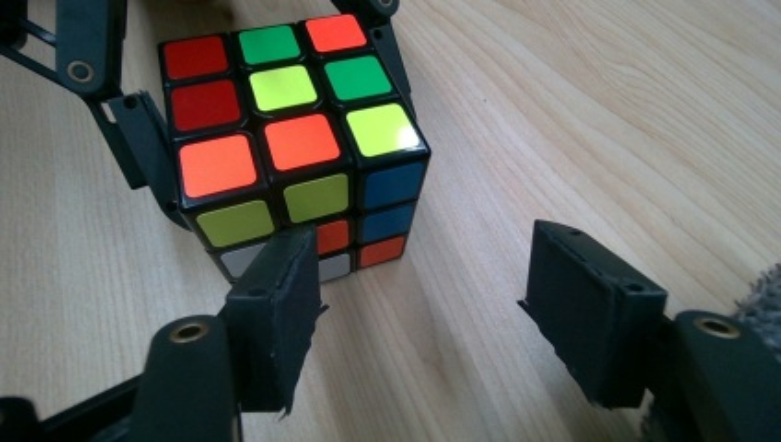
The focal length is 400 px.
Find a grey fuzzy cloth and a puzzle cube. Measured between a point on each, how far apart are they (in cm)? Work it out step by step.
Grey fuzzy cloth: pixel (757, 314), depth: about 8.8 cm
Puzzle cube: pixel (299, 144), depth: about 7.7 cm
Offset in the image plane: about 10.5 cm
Depth offset = 8.8 - 7.7 = 1.1 cm
Distance = sqrt(offset in the image plane^2 + depth offset^2) = sqrt(10.5^2 + 1.1^2) = 10.6 cm
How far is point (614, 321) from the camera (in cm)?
6.8
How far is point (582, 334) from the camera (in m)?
0.077
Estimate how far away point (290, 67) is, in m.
0.086
